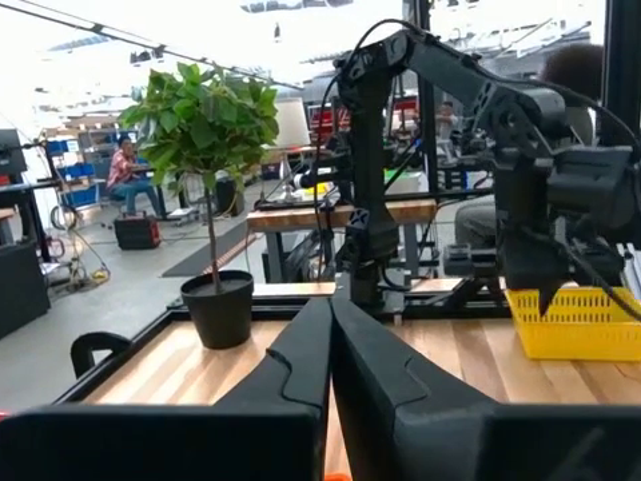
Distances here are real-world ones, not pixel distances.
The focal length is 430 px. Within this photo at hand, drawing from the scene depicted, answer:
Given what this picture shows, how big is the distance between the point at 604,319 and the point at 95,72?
18.839 feet

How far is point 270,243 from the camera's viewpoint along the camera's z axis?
1974mm

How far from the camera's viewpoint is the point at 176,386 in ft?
1.943

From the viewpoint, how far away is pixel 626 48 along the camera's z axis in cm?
57.7

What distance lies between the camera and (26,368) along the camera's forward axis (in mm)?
2534

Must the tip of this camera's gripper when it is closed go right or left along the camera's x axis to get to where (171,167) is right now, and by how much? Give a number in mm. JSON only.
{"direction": "left", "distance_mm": 211}

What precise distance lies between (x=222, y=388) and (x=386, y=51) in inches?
21.31

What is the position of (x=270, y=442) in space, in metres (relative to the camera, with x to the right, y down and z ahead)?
(-0.004, 0.016, 0.034)

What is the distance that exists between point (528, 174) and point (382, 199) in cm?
26.4

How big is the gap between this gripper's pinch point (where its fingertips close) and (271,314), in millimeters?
690

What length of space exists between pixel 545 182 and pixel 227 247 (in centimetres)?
427.9

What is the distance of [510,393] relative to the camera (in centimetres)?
51.7

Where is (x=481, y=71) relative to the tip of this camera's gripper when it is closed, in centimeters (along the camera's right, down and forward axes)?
(19.2, -22.6, 43.0)

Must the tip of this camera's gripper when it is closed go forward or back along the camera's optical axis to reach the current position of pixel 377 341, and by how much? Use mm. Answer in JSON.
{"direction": "back", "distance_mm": 30}

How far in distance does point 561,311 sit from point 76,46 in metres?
5.835

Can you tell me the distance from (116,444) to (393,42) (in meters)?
0.692

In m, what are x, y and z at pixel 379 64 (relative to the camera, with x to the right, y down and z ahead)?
(0.089, -0.266, 0.661)

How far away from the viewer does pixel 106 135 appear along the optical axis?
5125 millimetres

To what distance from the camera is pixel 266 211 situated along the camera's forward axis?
1.925 meters

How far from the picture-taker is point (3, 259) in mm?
3027

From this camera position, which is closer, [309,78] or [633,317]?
[633,317]

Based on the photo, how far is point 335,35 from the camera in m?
4.841

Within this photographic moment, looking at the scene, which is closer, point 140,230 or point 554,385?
point 554,385

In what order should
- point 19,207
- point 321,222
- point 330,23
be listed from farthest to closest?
point 330,23 → point 19,207 → point 321,222

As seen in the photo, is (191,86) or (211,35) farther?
(211,35)

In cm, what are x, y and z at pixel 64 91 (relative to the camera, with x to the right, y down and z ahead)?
(-299.5, -174.6, 487.1)

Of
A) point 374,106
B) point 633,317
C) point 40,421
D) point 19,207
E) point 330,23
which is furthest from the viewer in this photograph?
point 330,23
